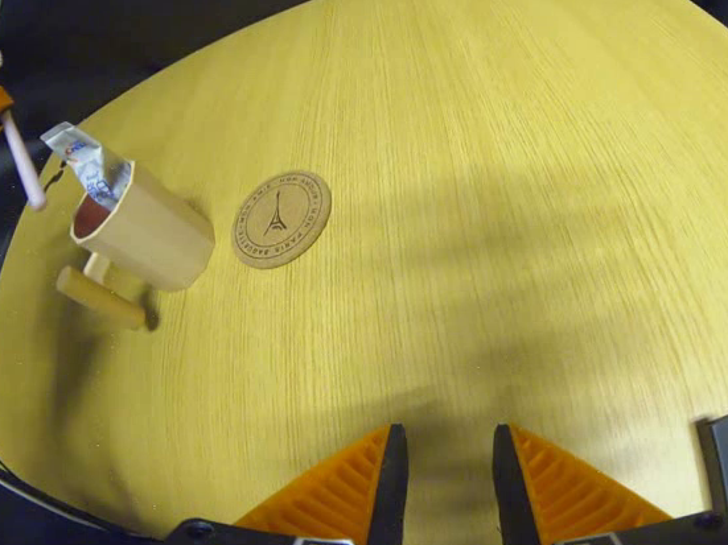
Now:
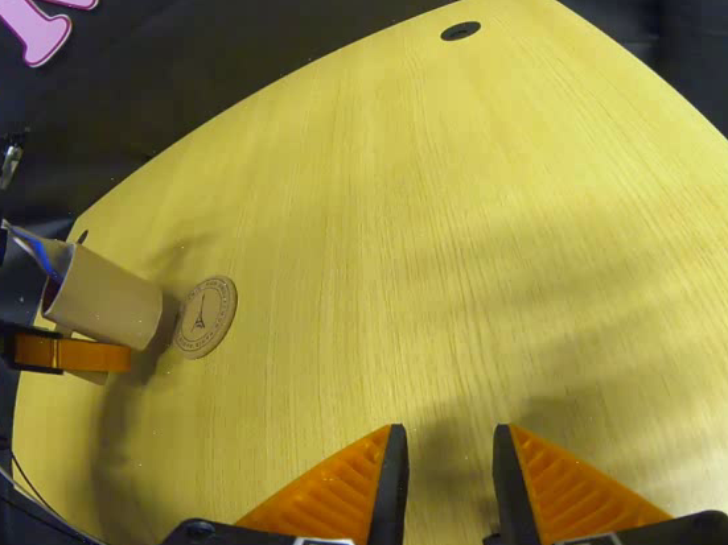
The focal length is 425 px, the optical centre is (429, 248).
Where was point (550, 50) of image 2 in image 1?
[639, 4]
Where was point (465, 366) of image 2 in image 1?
[634, 249]
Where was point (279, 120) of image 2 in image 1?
[344, 29]
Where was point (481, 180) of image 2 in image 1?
[609, 96]
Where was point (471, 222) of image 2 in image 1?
[609, 129]
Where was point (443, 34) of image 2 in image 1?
out of view
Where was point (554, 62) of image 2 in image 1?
[646, 14]
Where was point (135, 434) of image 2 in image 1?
[178, 360]
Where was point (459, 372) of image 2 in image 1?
[629, 255]
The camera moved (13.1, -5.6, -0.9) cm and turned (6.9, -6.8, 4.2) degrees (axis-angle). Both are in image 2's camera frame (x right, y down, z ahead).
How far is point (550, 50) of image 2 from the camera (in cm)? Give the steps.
Same point in image 1: (639, 4)
Lens distortion: too large to triangulate
Estimated depth ≈ 36.5 cm
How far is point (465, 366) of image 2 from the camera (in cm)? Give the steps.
Same point in image 1: (634, 249)
Lens distortion: too large to triangulate
Estimated depth ≈ 22.6 cm
